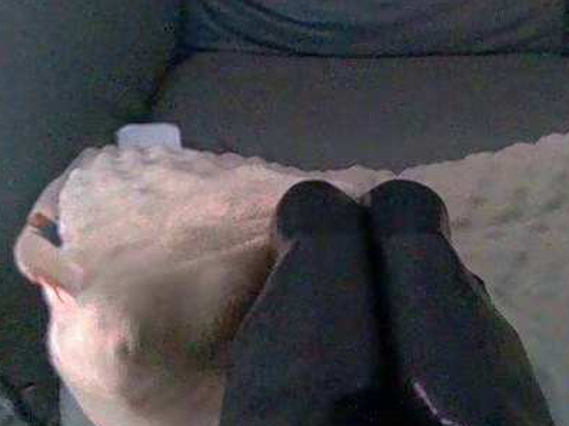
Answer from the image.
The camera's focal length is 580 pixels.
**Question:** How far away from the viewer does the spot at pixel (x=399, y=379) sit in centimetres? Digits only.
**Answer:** 6

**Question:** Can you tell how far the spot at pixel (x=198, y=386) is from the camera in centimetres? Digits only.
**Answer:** 9

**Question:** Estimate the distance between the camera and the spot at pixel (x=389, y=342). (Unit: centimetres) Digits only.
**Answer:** 6

